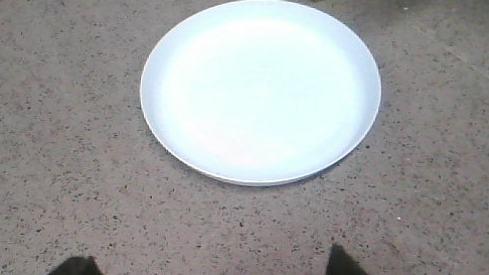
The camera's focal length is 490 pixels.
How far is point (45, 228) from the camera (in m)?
0.348
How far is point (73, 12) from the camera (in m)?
0.465
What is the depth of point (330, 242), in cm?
32.8
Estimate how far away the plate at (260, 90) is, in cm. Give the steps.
True span ≈ 18.1 cm
Edges: (140, 92), (380, 92)
Apparent span = 380 - 140 = 240 px
Depth = focal length · true span / apparent span = 490 · 18.1 / 240 = 37.0 cm
